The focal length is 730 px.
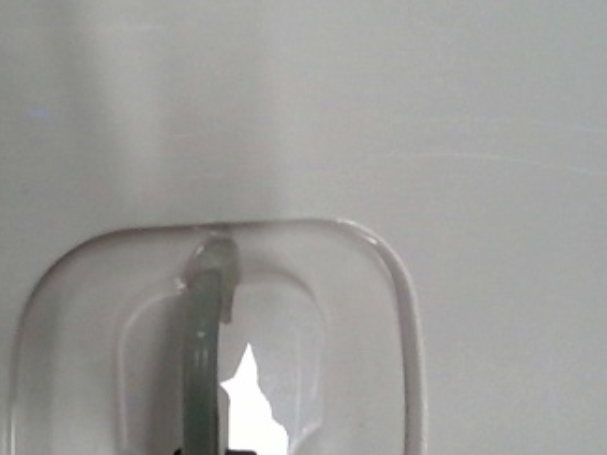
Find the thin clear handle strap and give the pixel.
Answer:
(199, 384)

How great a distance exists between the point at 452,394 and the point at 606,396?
0.047 meters

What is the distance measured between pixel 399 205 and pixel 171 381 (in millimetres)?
74

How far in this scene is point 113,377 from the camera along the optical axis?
0.171 metres

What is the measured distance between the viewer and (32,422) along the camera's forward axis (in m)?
0.169

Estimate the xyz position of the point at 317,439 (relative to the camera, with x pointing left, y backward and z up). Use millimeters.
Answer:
(-4, -196, -57)

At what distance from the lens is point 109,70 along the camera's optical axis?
160mm

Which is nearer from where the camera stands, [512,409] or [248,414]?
[248,414]

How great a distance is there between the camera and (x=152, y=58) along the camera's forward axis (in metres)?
0.162

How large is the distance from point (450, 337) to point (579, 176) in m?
0.055

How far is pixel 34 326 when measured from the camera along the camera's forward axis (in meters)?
0.167

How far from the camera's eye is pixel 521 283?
204mm

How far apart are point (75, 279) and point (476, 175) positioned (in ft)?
0.346

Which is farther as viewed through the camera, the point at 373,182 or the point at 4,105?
the point at 373,182

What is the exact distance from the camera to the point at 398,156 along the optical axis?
0.615ft

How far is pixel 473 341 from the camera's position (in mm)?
205

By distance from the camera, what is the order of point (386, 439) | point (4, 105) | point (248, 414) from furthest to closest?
1. point (386, 439)
2. point (248, 414)
3. point (4, 105)

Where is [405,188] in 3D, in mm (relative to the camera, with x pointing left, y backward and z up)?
(-26, -191, 10)
